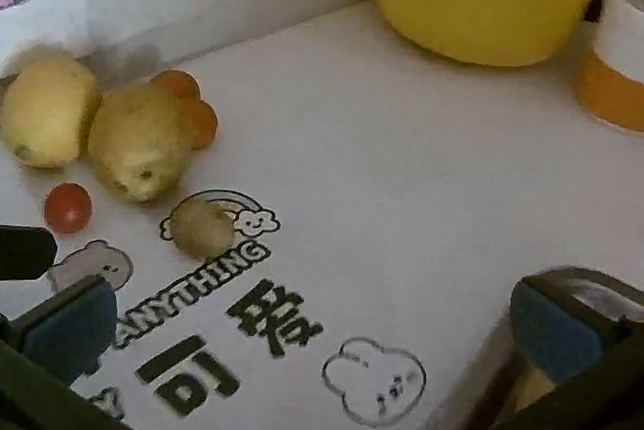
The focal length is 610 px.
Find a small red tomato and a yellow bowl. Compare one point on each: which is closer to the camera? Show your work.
Small red tomato: pixel (68, 207), depth ≈ 27.1 cm
Yellow bowl: pixel (480, 15), depth ≈ 40.3 cm
Comparison: 27.1 < 40.3
Answer: small red tomato
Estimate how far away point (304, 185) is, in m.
0.330
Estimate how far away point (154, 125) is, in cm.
28.0
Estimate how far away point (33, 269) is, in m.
0.190
